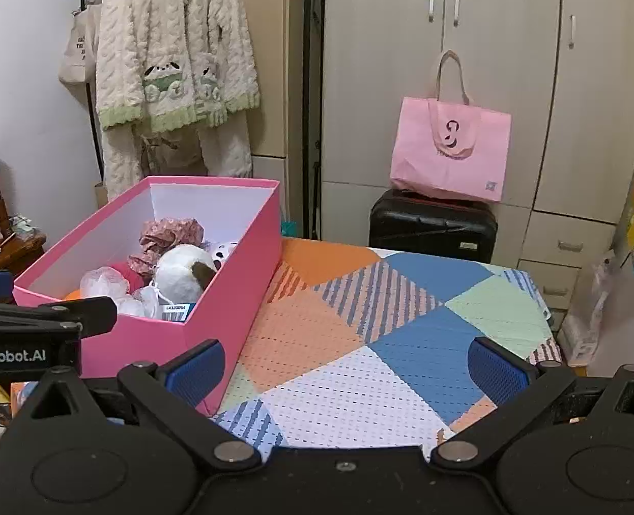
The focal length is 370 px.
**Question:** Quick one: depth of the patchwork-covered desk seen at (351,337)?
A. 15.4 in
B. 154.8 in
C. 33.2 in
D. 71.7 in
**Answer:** A. 15.4 in

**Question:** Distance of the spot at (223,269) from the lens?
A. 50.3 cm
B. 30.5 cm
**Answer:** B. 30.5 cm

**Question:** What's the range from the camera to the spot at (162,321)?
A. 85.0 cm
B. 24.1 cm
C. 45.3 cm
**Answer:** B. 24.1 cm

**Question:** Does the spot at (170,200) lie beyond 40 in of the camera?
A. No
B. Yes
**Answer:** A. No

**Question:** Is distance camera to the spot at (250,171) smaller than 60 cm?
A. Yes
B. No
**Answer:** B. No

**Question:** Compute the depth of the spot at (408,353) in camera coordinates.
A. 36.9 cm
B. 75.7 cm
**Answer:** A. 36.9 cm

